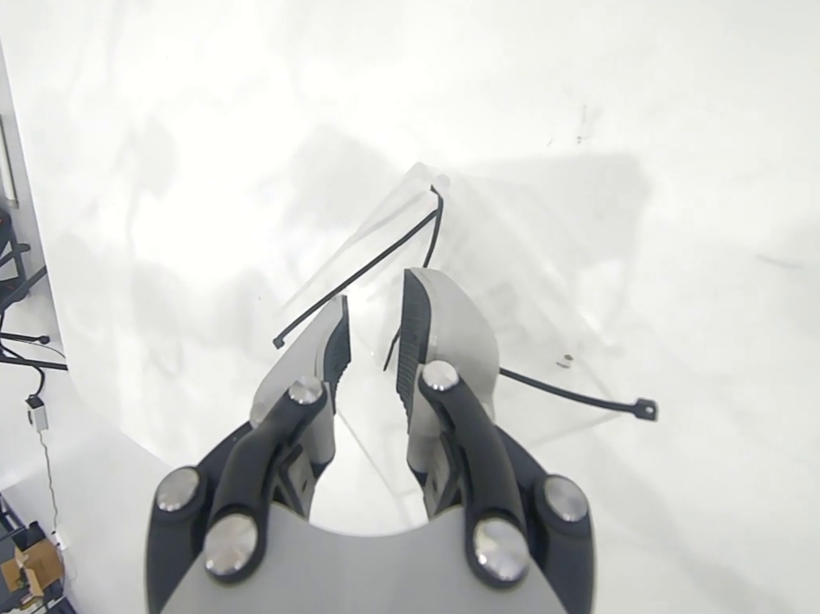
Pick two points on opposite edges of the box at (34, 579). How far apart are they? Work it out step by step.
Real size ≈ 43.8 cm
Edge pixels: (27, 548), (38, 597)
Size in pixels = sqrt((38 - 27)^2 + (597 - 548)^2) = 50 px
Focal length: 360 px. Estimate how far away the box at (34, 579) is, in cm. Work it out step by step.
Depth = focal length * real size / size in pixels = 360 * 43.8 / 50 = 315.4 cm
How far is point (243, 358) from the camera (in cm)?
24.2
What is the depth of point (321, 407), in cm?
8.3
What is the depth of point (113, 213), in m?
0.288
